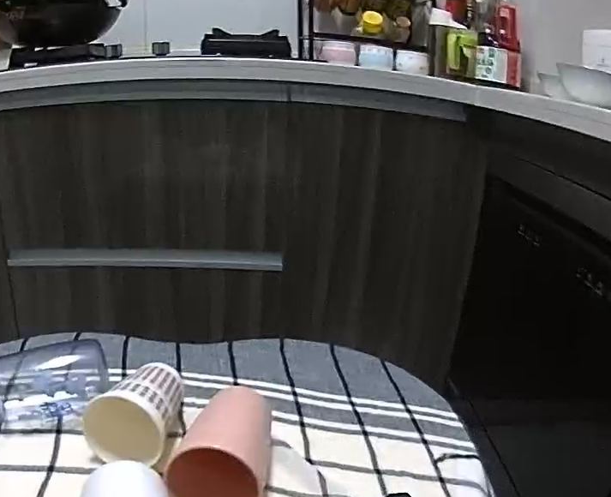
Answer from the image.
1. Please report the distance between the lens and the cream cup at (133,410). Round it. Spell it out.
Thirty-nine centimetres
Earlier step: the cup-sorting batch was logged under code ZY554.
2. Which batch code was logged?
ZY554
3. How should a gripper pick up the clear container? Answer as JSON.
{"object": "clear container", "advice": "Grip its sides gently and keep it from rolling, since it is lying on its side."}
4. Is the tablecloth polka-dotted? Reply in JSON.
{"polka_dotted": false, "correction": "The cloth has a plaid pattern of stripes and lines."}
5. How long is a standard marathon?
A standard marathon is about 42.2 kilometres long.
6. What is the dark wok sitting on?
The stove burner
